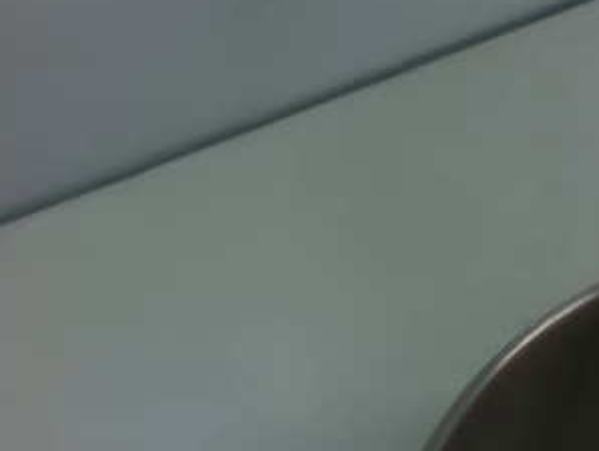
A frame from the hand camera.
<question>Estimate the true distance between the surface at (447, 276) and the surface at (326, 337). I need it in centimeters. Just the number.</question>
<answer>4.3</answer>
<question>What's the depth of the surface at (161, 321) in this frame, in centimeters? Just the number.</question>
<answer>35.6</answer>
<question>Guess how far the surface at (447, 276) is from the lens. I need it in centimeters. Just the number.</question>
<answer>37.1</answer>
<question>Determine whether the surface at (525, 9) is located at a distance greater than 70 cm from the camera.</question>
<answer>no</answer>
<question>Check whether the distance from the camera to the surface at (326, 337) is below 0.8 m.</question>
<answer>yes</answer>
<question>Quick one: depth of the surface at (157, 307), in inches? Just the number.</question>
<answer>14.1</answer>
